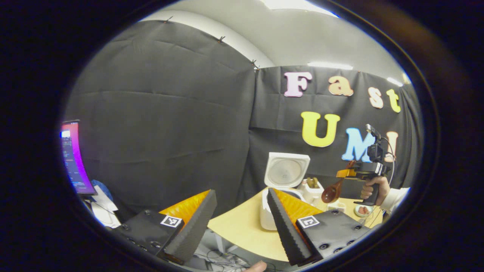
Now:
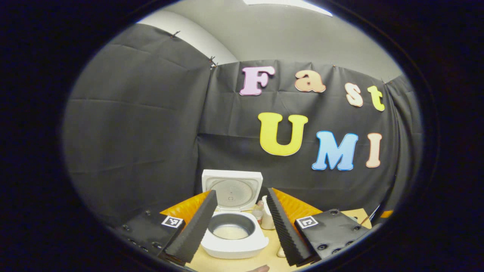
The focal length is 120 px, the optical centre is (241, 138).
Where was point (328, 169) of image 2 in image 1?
[354, 159]
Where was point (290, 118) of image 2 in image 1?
[326, 116]
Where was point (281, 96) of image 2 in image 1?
[319, 98]
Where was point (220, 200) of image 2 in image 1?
[275, 178]
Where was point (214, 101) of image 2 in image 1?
[263, 100]
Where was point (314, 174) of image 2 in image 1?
[344, 163]
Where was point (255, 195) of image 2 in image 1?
[302, 174]
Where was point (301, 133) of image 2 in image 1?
[335, 129]
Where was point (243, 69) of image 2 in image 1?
[285, 74]
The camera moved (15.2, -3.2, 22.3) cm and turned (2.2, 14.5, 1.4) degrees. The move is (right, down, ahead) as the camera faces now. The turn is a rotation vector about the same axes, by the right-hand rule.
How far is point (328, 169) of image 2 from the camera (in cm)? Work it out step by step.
In image 1: (354, 159)
Lens distortion: too large to triangulate
Depth by eye ≈ 68.5 cm
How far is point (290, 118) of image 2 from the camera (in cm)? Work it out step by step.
In image 1: (326, 116)
Lens distortion: too large to triangulate
Depth by eye ≈ 78.5 cm
